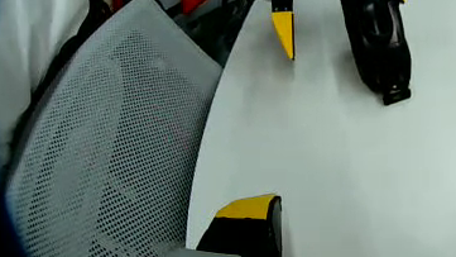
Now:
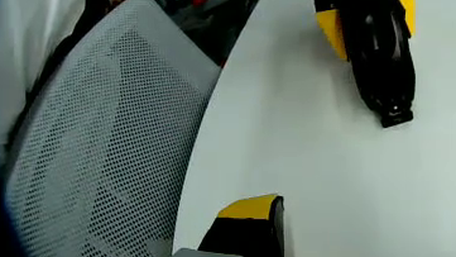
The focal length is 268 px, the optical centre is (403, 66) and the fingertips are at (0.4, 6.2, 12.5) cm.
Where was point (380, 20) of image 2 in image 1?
[379, 9]
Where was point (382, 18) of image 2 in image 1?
[380, 7]
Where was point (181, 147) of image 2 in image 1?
[187, 143]
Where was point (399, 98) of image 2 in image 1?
[397, 78]
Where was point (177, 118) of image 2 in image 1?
[182, 116]
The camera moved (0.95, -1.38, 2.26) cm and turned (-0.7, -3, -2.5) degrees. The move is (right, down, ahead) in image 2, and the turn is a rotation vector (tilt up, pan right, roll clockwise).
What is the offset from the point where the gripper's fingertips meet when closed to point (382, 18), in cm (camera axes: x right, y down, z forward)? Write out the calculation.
Same point in image 1: (380, 7)
Lens distortion: small
Corrected for the turn = (380, 7) rotated by (0.7, 3, 2.5) degrees = (397, 3)
Shift in x = 397 − 382 = 15 px
Pixels from centre = 397 − 403 = -6 px
Depth = (focal length × move right − pixels from centre × move ahead) / shift = (268 × 0.95 − (-6) × 2.26) / 15 = (254.6 − (-13.56)) / 15 = 268.16 / 15 = 17.9 cm
Right of the camera = (x − centre x) × depth / focal length = (382 − 403) × 17.9 / 268 = -1.4 cm
Down from the camera = (y − centre y) × depth / focal length = (18 − 66) × 17.9 / 268 = -3.2 cm
Offset = (right, down, depth) − fingertips = (-1.4, -3.2, 17.9) − (0.4, 6.2, 12.5) = (-1.8, -9.4, 5.4) cm
Would closing now pinch that exact spot? no
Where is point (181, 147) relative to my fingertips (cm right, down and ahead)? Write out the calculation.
Same point in image 1: (187, 143)
Lens distortion: too large to triangulate
Depth by eye ≈ 19.7 cm
Right of the camera ≈ -23.0 cm
Down from the camera ≈ 8.4 cm
Offset = (right, down, depth) − fingertips = (-23.0, 8.4, 19.7) − (0.4, 6.2, 12.5) = (-23.4, 2.2, 7.2) cm
Would closing now pinch that exact spot? no
